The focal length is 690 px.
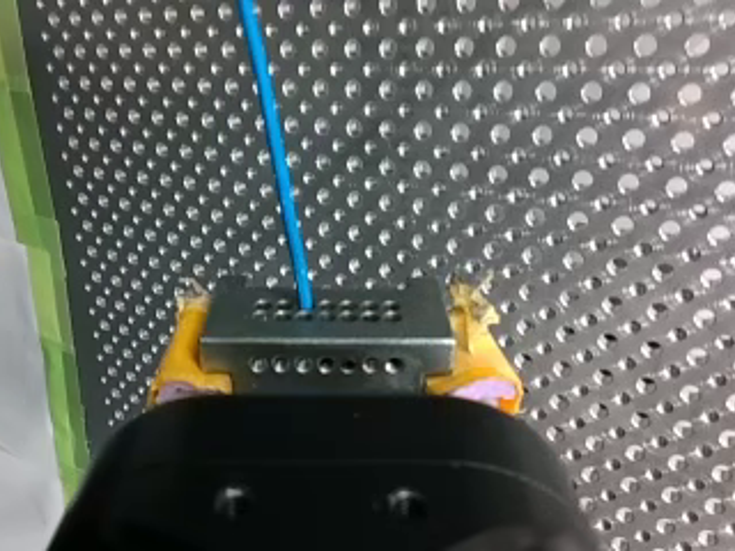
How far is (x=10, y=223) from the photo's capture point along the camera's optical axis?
0.54m

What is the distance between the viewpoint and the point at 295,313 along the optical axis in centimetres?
12.3

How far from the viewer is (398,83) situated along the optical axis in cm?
35.8

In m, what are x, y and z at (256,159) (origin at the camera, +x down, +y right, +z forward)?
(-0.070, -0.067, 0.413)

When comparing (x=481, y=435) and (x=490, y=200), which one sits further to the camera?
(x=490, y=200)

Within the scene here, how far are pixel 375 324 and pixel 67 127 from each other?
42.7 cm

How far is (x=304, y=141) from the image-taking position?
1.293 ft

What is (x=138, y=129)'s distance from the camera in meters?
0.45

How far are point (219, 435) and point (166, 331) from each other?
0.43 m

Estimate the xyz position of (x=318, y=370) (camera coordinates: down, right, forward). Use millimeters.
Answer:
(17, -9, 118)

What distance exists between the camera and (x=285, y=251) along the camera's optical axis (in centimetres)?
42.5

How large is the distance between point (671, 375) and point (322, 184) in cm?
20.8

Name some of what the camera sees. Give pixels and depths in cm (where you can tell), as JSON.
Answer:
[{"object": "connector", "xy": [325, 357], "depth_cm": 11.8}, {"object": "perforated table", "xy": [586, 173], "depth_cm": 33.4}, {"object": "green tape", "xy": [28, 173], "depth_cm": 50.8}, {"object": "blue cable", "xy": [281, 148]}]

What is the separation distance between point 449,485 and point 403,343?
1.66 inches

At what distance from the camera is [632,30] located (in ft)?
1.00

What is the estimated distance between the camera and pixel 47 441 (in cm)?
62.4

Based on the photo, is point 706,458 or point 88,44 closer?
point 706,458

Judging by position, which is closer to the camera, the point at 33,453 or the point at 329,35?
the point at 329,35
